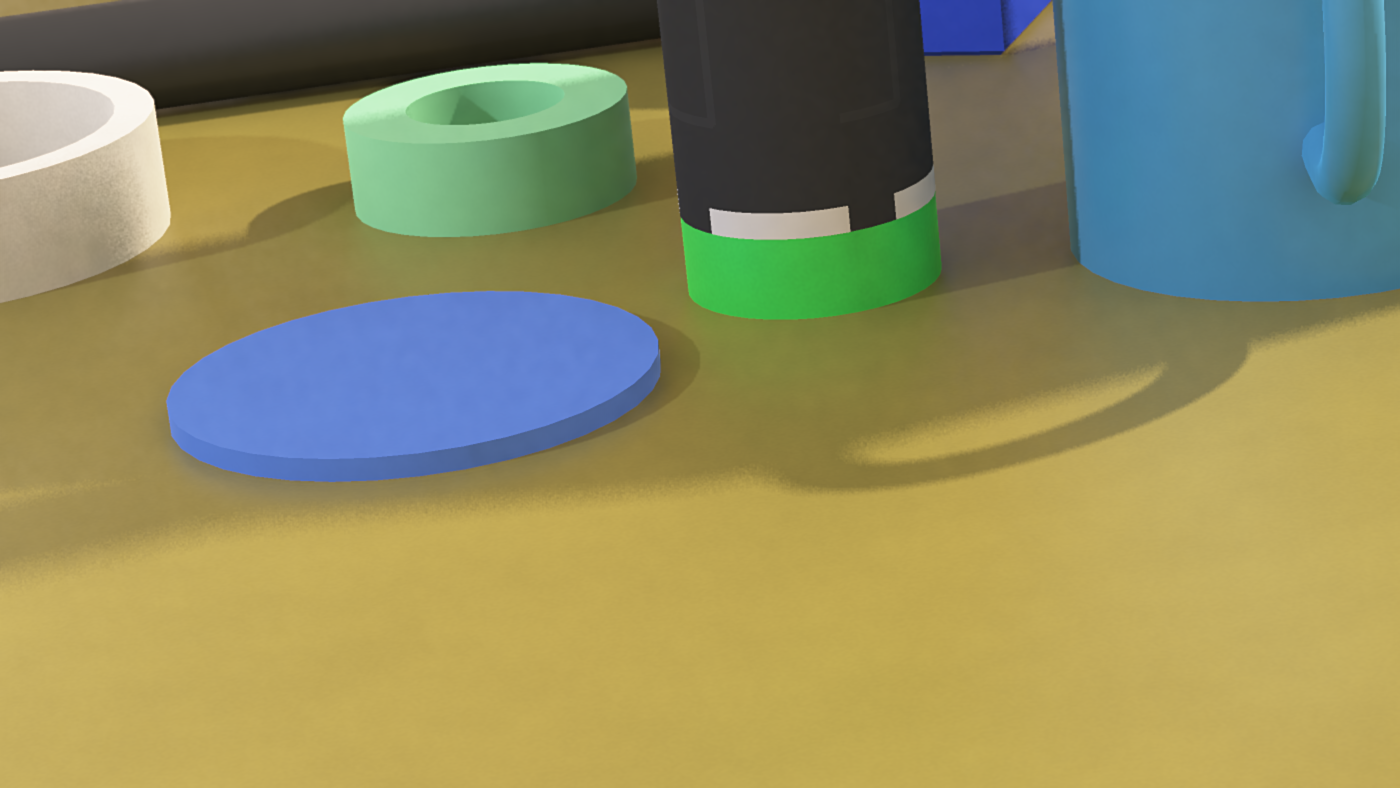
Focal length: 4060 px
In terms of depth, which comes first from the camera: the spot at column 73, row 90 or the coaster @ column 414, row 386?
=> The coaster @ column 414, row 386.
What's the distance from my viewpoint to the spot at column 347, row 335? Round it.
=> About 73 centimetres.
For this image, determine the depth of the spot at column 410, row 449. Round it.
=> About 67 centimetres.
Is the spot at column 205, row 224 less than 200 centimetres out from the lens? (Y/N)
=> Y.
